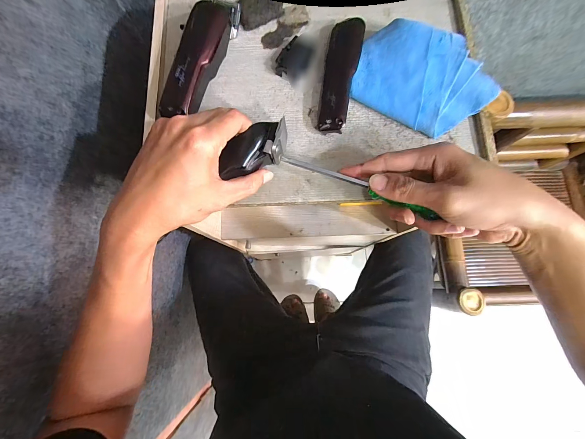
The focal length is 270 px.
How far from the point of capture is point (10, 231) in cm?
29.4

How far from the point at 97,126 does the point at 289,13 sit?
1.110ft

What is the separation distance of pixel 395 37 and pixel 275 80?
0.464 ft

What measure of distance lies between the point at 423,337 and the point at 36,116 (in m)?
0.74

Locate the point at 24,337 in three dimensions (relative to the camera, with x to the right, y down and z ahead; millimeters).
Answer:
(-301, 133, 306)

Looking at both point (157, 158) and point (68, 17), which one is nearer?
point (157, 158)

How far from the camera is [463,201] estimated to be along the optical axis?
0.21 meters

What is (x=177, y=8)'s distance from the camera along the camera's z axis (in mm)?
356

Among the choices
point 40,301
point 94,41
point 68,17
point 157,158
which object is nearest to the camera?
point 157,158

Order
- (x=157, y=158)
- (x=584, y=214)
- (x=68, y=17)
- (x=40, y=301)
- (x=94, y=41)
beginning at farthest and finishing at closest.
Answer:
(x=584, y=214), (x=94, y=41), (x=68, y=17), (x=40, y=301), (x=157, y=158)

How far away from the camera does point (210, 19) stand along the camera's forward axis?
12.00 inches

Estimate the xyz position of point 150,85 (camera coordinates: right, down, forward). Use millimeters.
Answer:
(-170, -160, 325)

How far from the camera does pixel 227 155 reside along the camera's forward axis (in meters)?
0.28

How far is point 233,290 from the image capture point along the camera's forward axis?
63.6 centimetres

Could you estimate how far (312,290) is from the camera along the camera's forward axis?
3.785 ft

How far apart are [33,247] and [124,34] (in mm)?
366

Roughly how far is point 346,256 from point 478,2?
2.923ft

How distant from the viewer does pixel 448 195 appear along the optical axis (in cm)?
21.9

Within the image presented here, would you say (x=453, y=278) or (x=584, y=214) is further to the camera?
(x=584, y=214)

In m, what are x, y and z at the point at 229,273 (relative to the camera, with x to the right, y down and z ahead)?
(-0.151, 0.129, 0.652)

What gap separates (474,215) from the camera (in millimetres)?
219

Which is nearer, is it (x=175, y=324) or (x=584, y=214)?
(x=175, y=324)

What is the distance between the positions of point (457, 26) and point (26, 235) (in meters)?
0.57
